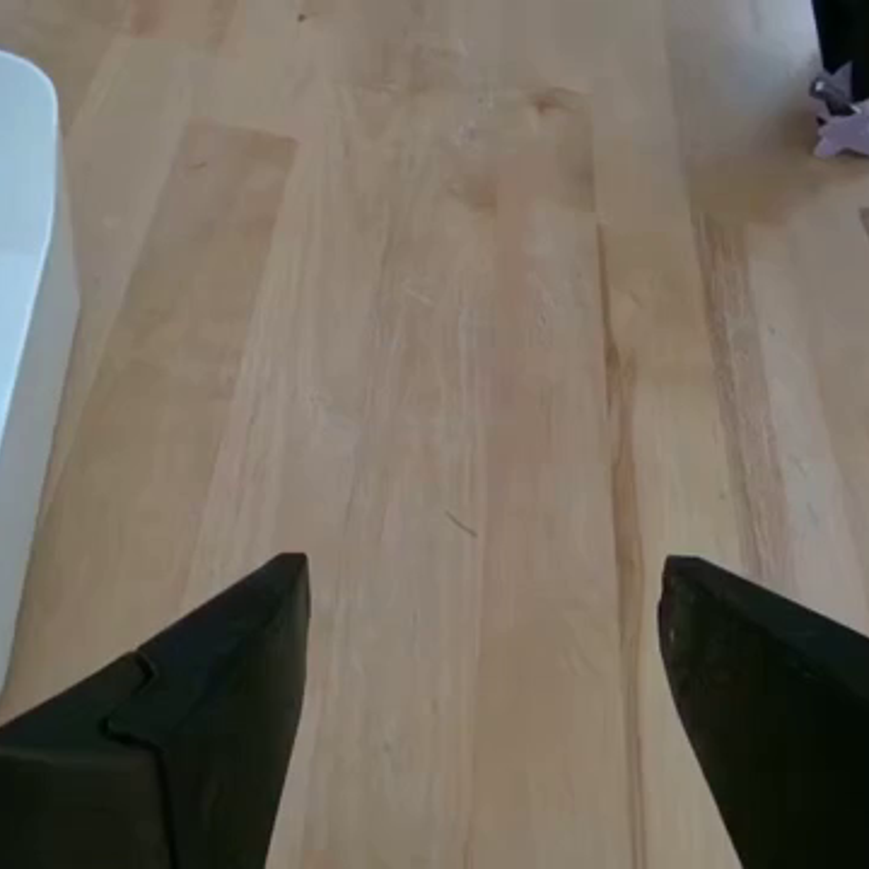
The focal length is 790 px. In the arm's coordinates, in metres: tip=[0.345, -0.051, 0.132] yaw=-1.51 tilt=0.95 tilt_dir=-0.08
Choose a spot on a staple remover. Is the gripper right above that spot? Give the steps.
Staple remover: at (855, 121)
Going straight down, the gripper lands at: (353, 774)
Error right in the image ~ 0.247 m
Error up in the image ~ 0.322 m
Image right, in the arm's axes = (cos(yaw), sin(yaw)) = (cos(-1.51), sin(-1.51)) = (0.061, -0.998)
Image up, in the arm's axes = (-sin(yaw), cos(yaw)) = (0.998, 0.061)
Move = error right * image right + error up * image up = 0.247 * (0.061, -0.998) + 0.322 * (0.998, 0.061) = (0.336, -0.227) m
Goal = tip + move = (0.345, -0.051) + (0.336, -0.227) = (0.681, -0.278) m
Distance to move = sqrt(0.336**2 + (-0.227)**2) = 0.405 m
Lined up (within 0.02 m)? 0.405 >= 0.02, so no
